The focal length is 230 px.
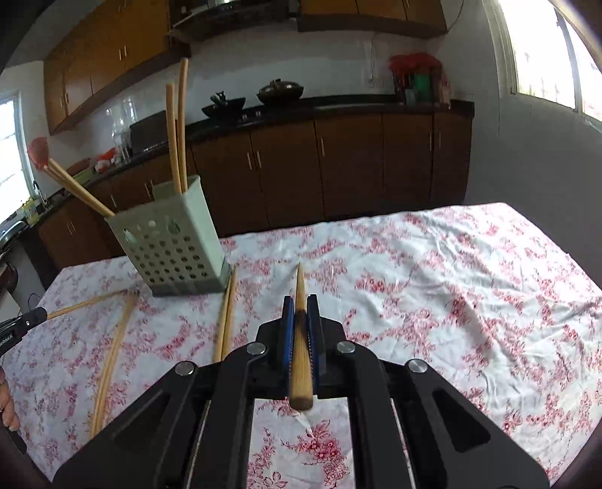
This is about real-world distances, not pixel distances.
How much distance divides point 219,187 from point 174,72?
1.228m

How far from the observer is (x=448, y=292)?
235 millimetres

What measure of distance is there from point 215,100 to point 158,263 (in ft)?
4.379

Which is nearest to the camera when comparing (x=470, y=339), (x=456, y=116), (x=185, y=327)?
(x=470, y=339)

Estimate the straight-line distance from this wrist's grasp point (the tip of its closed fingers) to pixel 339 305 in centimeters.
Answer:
13.8

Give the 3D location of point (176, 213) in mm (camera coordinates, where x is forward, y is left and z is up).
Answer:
(223, 133, 34)

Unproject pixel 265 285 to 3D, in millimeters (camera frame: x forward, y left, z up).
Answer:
(298, 45, -53)

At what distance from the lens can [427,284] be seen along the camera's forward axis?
0.255 meters

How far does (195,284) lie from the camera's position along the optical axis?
0.948 feet

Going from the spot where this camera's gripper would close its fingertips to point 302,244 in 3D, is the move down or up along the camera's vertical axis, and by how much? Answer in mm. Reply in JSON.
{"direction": "up", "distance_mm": 36}

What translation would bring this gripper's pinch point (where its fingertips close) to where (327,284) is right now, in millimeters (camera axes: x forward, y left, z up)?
(157, -33, -14)

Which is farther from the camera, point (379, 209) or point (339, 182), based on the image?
point (379, 209)

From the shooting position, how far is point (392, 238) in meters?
0.347

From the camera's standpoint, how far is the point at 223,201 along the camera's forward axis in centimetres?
145.1

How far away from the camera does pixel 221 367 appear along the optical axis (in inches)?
2.62

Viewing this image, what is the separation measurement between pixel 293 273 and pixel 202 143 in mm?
1263

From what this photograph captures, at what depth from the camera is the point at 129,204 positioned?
137.6 centimetres

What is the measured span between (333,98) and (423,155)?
852 millimetres

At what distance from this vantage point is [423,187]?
1.463m

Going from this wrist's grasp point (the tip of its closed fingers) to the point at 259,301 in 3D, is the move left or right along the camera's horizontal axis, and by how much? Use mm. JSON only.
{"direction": "left", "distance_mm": 52}

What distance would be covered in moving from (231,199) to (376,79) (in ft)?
5.007

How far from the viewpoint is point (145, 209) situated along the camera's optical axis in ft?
0.705

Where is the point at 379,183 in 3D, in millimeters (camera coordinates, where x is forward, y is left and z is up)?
(1446, -523, 405)

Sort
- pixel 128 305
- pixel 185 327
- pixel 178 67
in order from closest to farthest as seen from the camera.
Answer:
pixel 185 327 < pixel 128 305 < pixel 178 67

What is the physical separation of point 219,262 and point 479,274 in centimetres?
35.6

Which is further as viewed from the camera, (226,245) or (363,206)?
(363,206)

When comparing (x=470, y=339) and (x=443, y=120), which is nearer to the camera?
(x=470, y=339)
